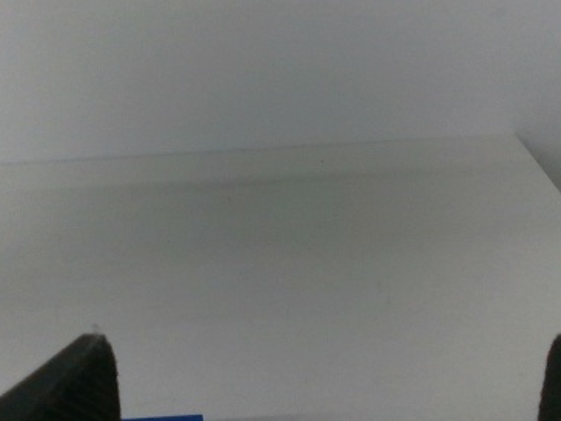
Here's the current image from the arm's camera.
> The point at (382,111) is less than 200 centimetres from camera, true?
Yes.
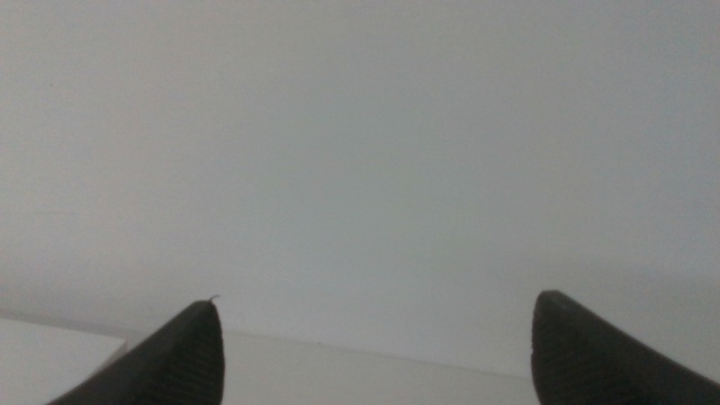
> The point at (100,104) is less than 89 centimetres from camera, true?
Yes.
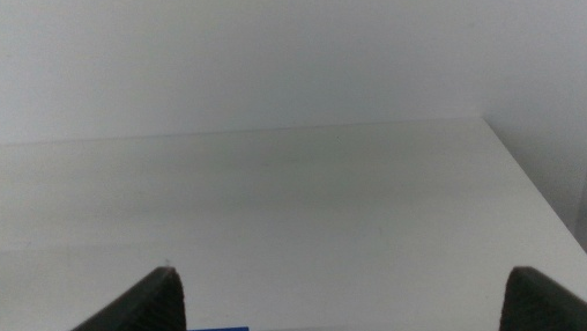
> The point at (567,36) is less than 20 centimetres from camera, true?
No.
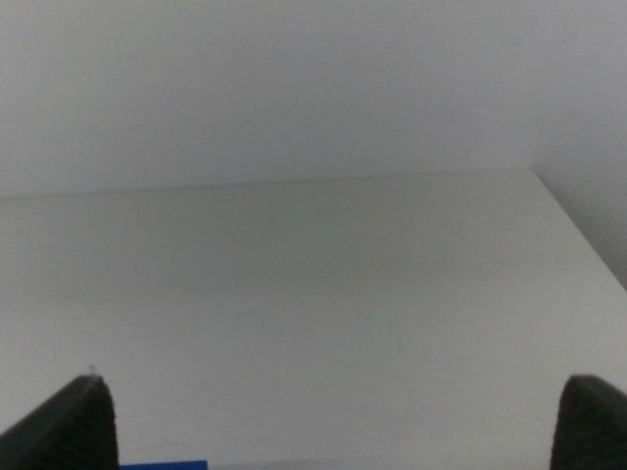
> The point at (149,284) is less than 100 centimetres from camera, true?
Yes.
